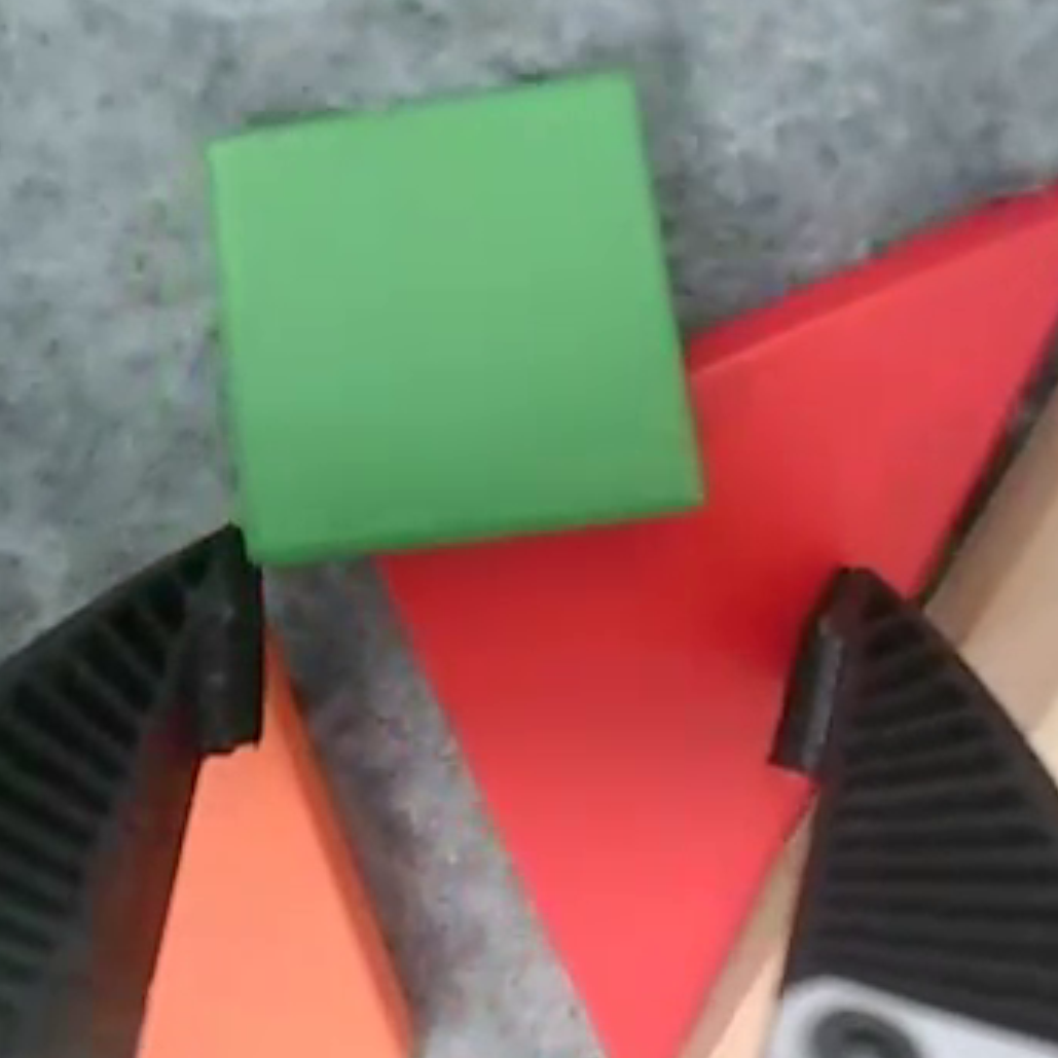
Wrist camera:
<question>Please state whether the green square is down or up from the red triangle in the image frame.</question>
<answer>up</answer>
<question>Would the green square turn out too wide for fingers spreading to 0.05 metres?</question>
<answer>Nope.</answer>
